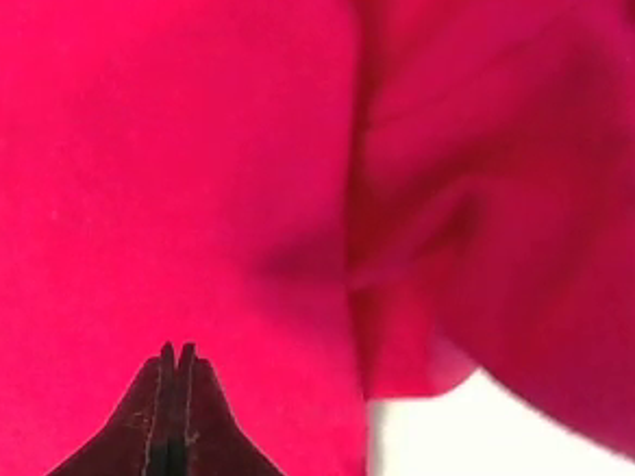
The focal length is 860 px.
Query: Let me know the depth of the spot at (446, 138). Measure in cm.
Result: 14.4 centimetres
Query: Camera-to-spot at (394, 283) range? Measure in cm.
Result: 16.5 centimetres
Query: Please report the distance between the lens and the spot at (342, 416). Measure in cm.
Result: 18.9 centimetres
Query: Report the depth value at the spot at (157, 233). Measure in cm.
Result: 17.2 centimetres
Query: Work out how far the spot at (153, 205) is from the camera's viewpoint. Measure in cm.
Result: 16.9 centimetres
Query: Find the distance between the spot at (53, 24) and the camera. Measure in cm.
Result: 15.7 centimetres
